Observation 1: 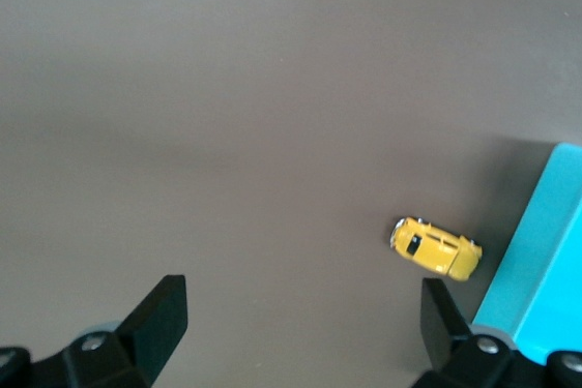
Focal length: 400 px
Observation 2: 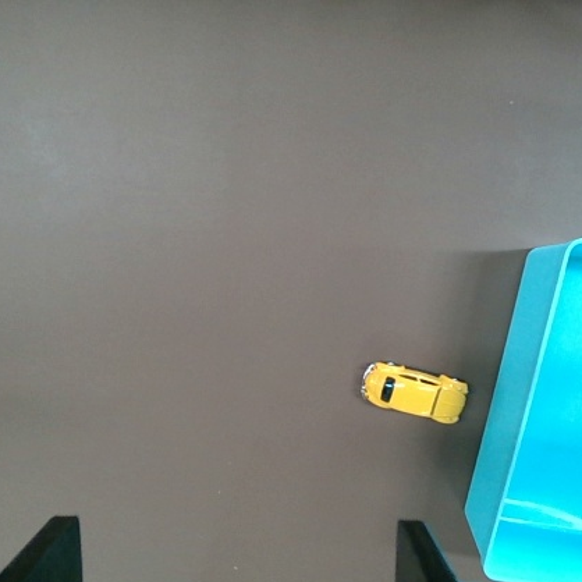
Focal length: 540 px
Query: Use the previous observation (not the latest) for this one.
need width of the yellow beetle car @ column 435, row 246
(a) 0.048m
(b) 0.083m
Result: a
